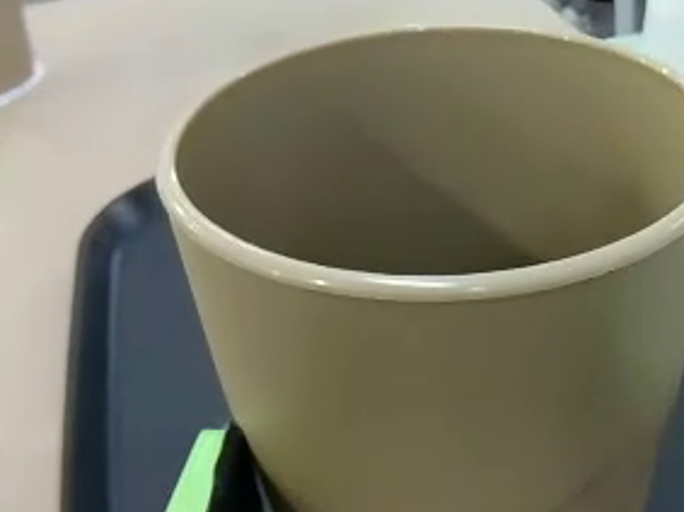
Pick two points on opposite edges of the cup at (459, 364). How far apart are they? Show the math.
Physical size ≈ 6.1 cm
Opposite edges: (216, 364), (682, 364)
Apparent size = 682 - 216 = 466 px
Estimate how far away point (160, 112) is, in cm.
51.4
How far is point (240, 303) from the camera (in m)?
0.095
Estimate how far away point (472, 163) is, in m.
0.154
